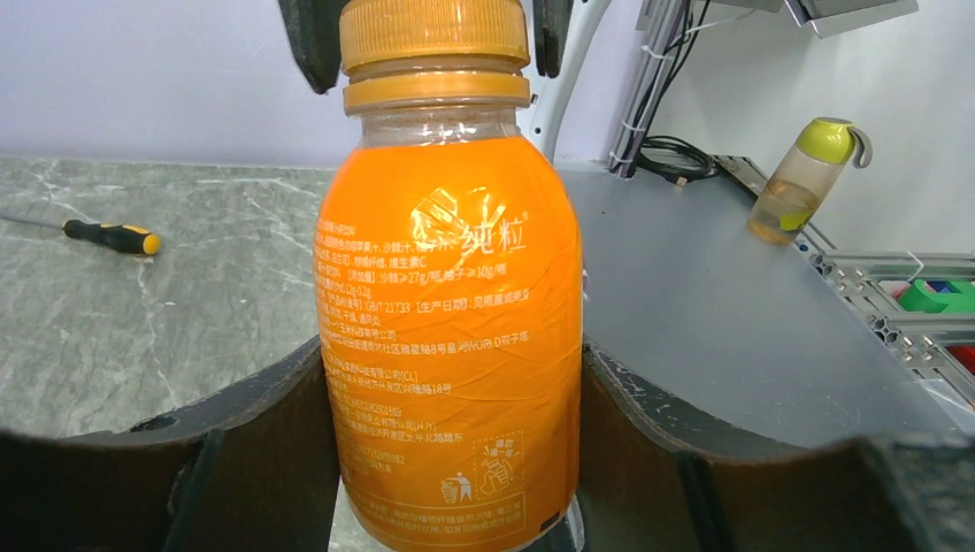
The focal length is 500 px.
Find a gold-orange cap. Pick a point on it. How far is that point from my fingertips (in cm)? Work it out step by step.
Where the fingertips would meet: at (465, 337), depth ≈ 14.9 cm
Gold-orange cap: at (391, 29), depth ≈ 9.0 cm
Forward = object depth − fingertip depth = 9.0 − 14.9 = -5.9 cm
Right of the fingertips ≈ -1.1 cm
Down from the fingertips ≈ -6.3 cm
Total distance = √(forward² + right² + down²) = √((-5.9)² + (-1.1)² + (-6.3)²) = 8.7 cm
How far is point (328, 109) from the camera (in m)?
0.70
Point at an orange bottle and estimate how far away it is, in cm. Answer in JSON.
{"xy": [448, 242], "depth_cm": 9.1}
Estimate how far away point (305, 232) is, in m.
0.59
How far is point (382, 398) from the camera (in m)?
0.10
